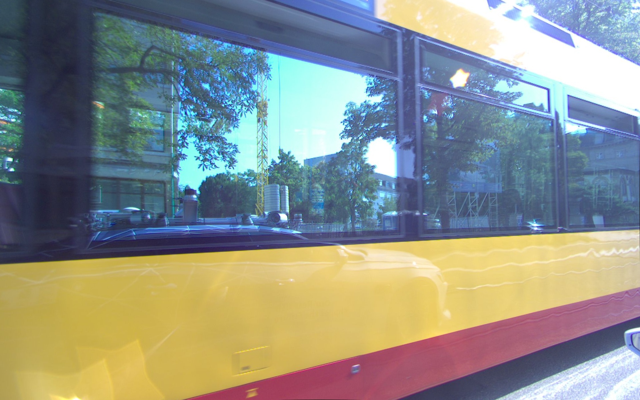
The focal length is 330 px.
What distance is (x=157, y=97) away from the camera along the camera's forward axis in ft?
11.7

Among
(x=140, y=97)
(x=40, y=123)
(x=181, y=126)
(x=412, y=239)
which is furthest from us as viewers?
(x=181, y=126)

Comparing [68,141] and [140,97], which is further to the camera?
[140,97]

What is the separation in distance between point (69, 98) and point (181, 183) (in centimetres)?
262

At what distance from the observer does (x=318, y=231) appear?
88.3 inches

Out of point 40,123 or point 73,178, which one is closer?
point 40,123

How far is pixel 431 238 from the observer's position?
218 cm

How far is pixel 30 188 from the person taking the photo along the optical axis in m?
1.26

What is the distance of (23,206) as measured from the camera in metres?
1.29

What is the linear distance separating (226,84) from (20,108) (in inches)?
30.3

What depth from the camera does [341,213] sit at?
2119 mm

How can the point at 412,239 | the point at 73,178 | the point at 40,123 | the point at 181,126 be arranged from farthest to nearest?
the point at 181,126
the point at 412,239
the point at 73,178
the point at 40,123

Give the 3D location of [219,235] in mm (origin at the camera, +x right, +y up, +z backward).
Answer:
(-1211, -370, -3872)

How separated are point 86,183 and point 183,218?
2411 millimetres

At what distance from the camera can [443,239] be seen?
7.23 ft

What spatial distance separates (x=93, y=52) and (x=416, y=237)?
6.30 feet

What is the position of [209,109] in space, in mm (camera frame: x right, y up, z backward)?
(-1325, 1041, -3839)

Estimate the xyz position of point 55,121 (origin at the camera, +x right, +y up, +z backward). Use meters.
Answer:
(-1.01, 0.29, -1.25)

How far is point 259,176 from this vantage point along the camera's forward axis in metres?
1.67

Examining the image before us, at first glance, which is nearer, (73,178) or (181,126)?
(73,178)

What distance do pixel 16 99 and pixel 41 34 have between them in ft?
0.87

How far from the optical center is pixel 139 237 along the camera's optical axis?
3612 mm

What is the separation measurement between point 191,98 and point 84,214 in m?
2.54
